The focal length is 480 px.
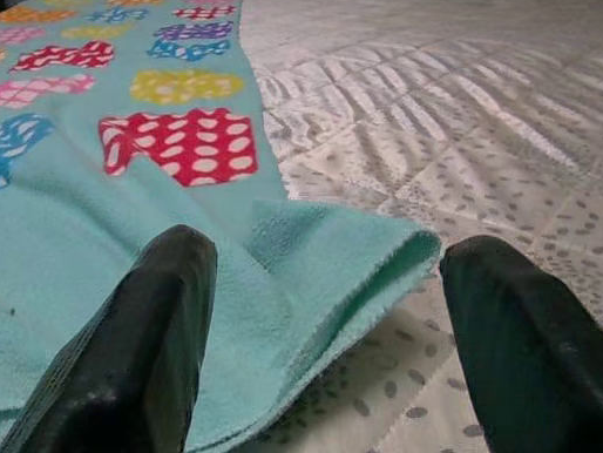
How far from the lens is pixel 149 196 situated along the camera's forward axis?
12.28 inches

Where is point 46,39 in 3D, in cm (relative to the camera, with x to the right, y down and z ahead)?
(-42.8, -31.4, 77.9)

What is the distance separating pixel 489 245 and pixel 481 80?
53.2cm

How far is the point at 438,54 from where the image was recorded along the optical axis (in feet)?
2.206

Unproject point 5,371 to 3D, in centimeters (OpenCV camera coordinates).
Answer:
(-12.7, 6.2, 19.7)

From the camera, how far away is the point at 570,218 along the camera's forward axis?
309 millimetres

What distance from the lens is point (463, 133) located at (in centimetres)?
43.1

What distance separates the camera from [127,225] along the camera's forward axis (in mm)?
283

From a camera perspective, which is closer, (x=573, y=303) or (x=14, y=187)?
(x=573, y=303)

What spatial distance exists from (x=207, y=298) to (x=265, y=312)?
0.119 metres

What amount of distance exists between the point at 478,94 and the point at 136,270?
520 mm

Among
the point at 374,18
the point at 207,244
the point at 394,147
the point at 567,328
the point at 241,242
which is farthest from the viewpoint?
the point at 374,18

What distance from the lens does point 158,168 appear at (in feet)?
1.076

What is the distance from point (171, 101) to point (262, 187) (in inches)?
8.56

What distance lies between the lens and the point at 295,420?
185 millimetres

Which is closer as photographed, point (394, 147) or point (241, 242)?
point (241, 242)

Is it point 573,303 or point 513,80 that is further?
point 513,80

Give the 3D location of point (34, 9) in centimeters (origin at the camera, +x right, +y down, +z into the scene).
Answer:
(-57.5, -46.6, 100.1)

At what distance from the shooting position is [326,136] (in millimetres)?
434

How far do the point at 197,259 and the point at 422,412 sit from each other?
0.465 ft

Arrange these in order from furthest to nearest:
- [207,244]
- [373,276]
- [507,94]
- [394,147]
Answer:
1. [507,94]
2. [394,147]
3. [373,276]
4. [207,244]

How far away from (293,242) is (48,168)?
0.222 meters

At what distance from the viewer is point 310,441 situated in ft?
0.586
